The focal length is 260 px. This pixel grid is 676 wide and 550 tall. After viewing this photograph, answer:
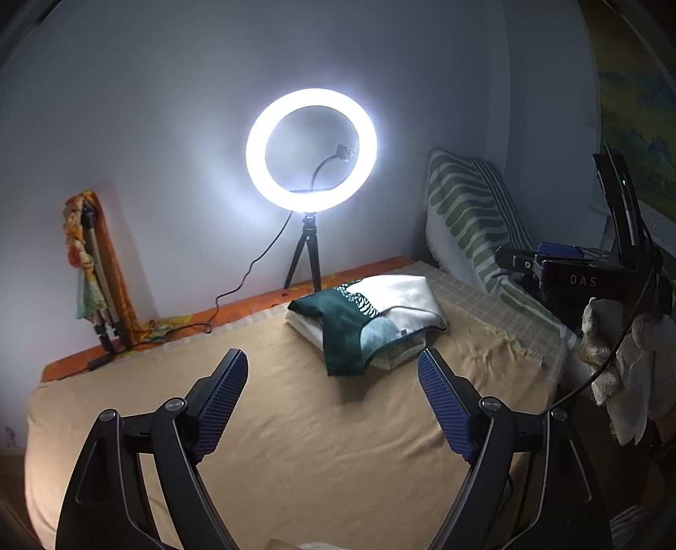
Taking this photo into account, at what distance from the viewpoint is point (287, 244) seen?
593mm

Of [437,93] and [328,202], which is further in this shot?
[437,93]

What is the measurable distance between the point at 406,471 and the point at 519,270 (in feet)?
0.87

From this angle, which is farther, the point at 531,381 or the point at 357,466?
the point at 531,381

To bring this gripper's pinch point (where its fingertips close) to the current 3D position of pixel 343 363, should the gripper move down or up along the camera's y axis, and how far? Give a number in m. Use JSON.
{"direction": "down", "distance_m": 0.085}

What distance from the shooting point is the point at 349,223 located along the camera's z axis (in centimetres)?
68.6

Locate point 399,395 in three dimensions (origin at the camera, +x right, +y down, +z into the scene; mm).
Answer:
(101, 178, 360)

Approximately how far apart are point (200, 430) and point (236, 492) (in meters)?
0.26

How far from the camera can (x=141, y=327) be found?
0.43m

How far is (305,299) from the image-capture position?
44.4 centimetres

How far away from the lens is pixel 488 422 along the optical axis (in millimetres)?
63

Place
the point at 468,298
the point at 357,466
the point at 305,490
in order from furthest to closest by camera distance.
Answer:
the point at 468,298 → the point at 357,466 → the point at 305,490

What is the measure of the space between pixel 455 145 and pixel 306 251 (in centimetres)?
72.3

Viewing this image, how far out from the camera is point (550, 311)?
1.834ft

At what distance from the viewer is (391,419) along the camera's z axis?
1.057ft

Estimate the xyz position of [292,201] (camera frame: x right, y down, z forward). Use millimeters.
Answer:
(-82, -153, 488)

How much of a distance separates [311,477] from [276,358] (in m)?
0.22

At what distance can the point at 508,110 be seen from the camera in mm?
798

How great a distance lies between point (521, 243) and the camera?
2.892 feet

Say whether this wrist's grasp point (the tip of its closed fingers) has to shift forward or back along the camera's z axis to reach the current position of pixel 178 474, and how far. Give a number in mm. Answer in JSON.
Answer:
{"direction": "back", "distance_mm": 89}

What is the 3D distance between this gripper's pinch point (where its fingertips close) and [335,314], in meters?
0.28

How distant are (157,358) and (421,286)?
0.54 metres

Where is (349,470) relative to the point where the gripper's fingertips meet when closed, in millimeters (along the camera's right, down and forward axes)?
(20, 198, 123)

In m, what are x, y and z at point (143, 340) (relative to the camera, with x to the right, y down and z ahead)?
(-0.391, 0.125, 0.417)

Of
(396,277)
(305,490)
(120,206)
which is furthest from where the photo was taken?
(396,277)

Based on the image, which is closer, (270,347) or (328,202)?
(270,347)

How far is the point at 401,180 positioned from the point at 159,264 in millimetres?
683
